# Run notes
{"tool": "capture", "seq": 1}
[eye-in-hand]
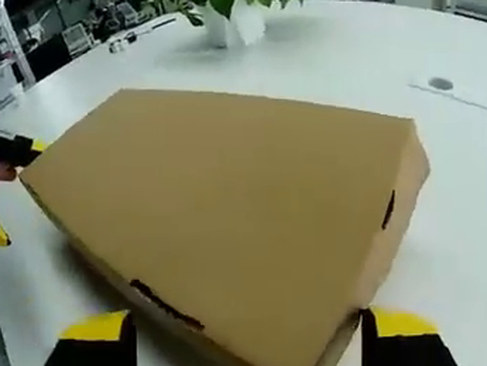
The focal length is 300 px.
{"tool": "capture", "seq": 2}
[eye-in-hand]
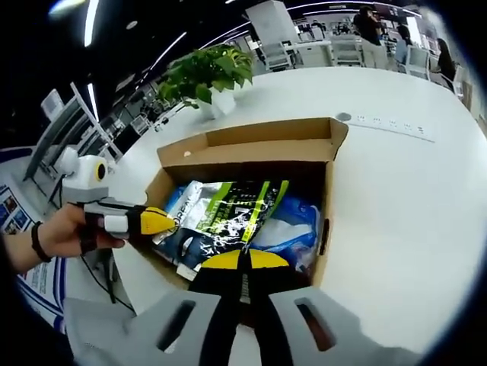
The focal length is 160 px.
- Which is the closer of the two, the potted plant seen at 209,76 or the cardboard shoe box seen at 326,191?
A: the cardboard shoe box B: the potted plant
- A
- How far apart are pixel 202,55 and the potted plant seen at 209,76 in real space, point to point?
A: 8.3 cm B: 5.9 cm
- A
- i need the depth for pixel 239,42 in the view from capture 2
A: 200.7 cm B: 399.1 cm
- B
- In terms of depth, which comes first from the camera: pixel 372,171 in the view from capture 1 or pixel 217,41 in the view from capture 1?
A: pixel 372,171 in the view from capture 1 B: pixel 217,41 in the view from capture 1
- A
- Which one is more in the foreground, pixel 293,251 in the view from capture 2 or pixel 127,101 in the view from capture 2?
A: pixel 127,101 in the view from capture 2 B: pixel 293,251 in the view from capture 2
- B
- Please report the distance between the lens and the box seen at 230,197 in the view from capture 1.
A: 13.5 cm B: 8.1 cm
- A
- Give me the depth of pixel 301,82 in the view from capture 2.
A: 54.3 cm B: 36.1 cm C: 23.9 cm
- A
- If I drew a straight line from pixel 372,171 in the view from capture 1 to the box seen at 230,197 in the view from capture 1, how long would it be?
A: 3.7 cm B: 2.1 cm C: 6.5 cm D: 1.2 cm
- C
